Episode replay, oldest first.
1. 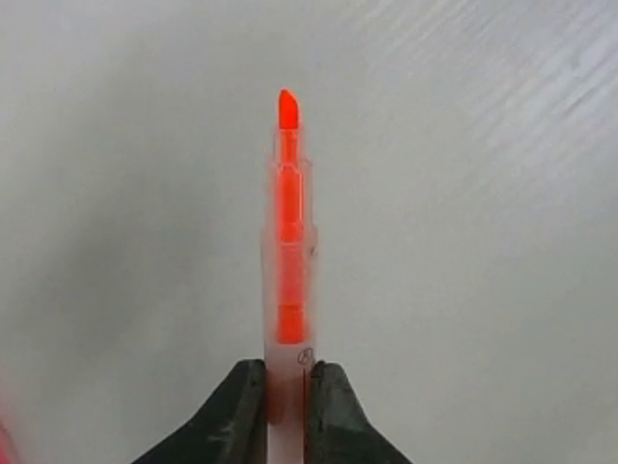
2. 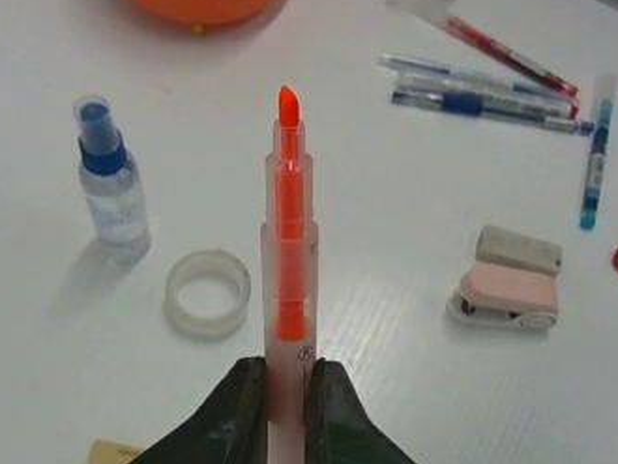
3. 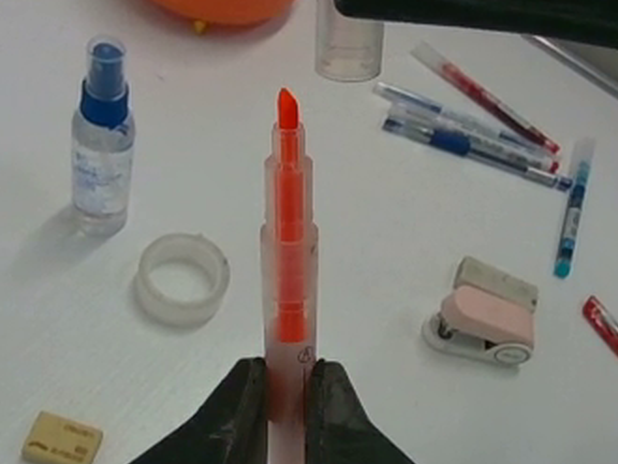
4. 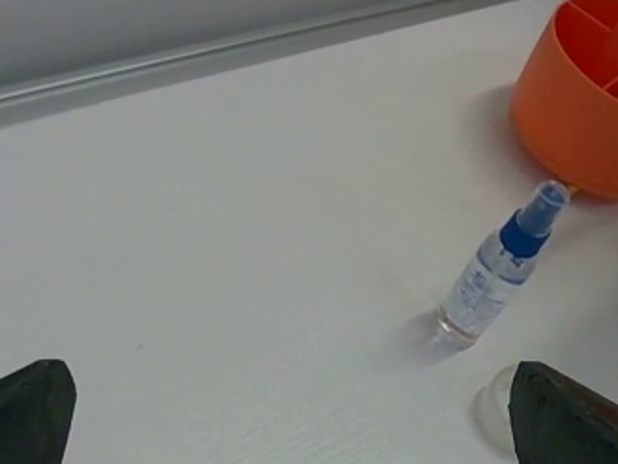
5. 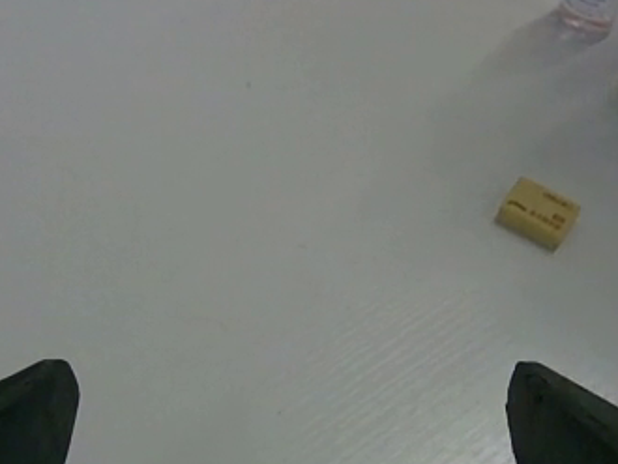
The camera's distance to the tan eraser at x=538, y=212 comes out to 0.337 m.
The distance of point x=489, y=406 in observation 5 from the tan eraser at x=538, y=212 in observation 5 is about 0.095 m.
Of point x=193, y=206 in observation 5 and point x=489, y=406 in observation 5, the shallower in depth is point x=489, y=406 in observation 5.
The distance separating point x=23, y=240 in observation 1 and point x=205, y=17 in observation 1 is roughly 0.077 m.
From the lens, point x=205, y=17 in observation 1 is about 0.187 m away.
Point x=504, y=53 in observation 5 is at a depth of 0.408 m.
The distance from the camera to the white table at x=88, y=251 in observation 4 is 0.432 m.
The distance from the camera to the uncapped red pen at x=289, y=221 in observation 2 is 0.125 m.
